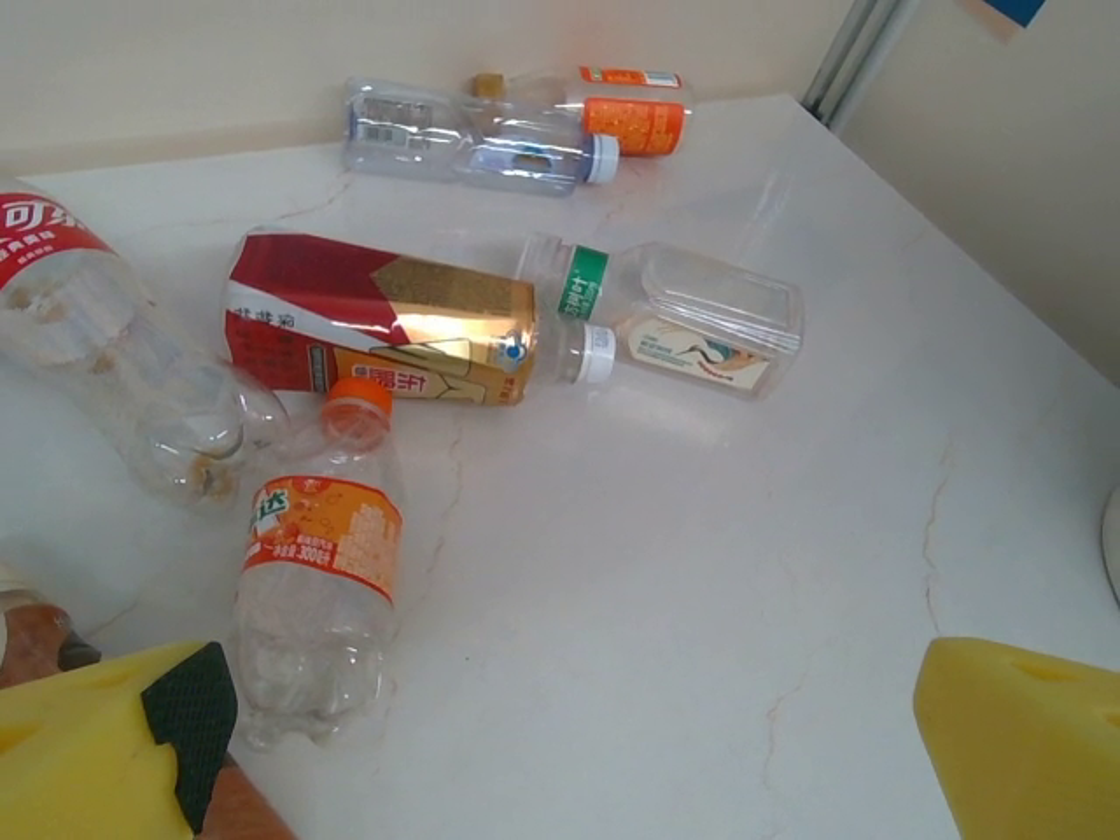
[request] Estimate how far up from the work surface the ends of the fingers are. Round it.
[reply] The drop is 8 inches.
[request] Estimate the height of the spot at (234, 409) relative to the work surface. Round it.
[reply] It's 2 inches up.
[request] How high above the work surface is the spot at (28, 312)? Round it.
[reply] Its height is 2 inches.
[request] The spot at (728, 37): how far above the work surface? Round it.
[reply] It's 2 inches up.
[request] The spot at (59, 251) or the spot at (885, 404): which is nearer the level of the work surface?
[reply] It's the spot at (885, 404).
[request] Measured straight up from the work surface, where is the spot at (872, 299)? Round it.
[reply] Its height is 0 inches.
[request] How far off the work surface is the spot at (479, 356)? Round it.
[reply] Its height is 2 inches.
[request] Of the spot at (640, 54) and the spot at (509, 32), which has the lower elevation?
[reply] The spot at (640, 54) is lower.
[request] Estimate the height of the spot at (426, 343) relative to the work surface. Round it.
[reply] Its height is 2 inches.
